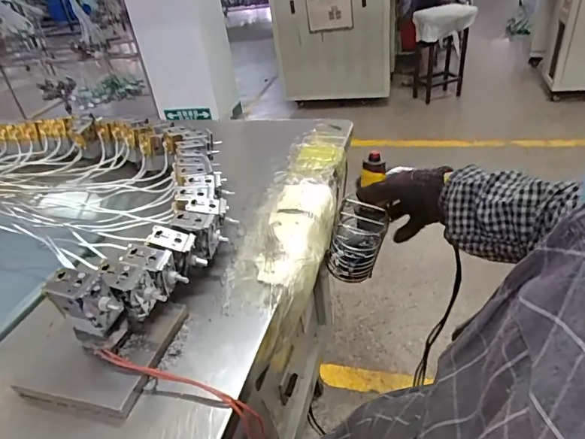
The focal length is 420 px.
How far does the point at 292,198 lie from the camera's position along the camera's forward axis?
1.623 feet

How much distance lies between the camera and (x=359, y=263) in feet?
2.008

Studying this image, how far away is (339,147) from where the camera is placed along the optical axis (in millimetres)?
626

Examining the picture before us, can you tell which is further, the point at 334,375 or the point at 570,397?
the point at 334,375

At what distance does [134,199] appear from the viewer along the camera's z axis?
525 millimetres

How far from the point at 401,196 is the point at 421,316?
3.330ft

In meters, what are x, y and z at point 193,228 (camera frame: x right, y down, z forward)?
(-0.090, 0.009, 0.387)

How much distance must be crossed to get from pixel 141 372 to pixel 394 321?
131.4cm

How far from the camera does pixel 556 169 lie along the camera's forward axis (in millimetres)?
2195

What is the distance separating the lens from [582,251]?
23.5 centimetres

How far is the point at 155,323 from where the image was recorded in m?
0.351

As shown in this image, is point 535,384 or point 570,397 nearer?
point 570,397

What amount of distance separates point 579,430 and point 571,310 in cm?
6.5

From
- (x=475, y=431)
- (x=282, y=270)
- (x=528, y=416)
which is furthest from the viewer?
(x=282, y=270)

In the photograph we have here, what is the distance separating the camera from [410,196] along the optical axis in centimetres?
61.2

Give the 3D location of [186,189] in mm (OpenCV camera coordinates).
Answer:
(-110, -31, 437)

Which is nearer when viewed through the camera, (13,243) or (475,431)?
(475,431)

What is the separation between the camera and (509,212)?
0.471 meters

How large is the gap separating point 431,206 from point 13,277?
52.3cm

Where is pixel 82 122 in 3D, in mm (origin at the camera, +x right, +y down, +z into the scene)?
(-314, -146, 633)

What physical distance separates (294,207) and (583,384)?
13.15 inches

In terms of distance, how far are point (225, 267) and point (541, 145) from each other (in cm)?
241.0

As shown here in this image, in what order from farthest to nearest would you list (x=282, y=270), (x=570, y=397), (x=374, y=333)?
(x=374, y=333), (x=282, y=270), (x=570, y=397)
